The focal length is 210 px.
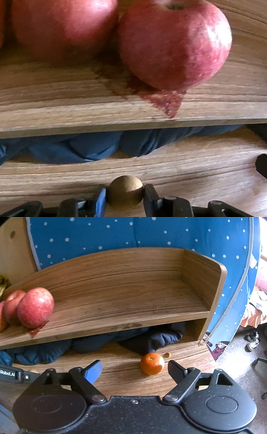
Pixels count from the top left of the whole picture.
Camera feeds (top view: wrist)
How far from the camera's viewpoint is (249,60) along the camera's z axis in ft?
0.595

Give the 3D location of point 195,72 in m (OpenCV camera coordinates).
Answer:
(0.034, -0.020, 0.110)

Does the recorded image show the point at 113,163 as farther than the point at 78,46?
Yes

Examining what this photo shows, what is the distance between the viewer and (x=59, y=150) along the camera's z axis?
15.6 cm

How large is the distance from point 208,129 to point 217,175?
0.047 metres

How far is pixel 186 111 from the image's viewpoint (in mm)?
138

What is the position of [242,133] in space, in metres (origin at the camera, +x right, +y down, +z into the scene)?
(0.127, 0.026, 0.222)

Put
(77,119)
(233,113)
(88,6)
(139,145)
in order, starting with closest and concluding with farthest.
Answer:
(88,6) → (77,119) → (233,113) → (139,145)

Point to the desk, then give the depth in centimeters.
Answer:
(193, 169), 18.9 centimeters

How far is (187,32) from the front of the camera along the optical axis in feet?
0.323

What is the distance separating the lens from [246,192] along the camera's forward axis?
0.614 ft

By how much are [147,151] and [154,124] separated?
5.7 cm

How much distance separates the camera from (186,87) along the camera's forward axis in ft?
0.408

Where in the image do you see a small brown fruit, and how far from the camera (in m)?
(125, 191), 0.128 m

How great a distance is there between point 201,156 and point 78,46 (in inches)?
6.09

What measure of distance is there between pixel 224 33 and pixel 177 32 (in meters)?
0.030

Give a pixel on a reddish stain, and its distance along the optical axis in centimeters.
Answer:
(165, 100), 13.8 centimeters

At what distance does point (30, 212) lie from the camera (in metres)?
0.074

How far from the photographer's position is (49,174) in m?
0.161

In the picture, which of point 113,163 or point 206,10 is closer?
point 206,10
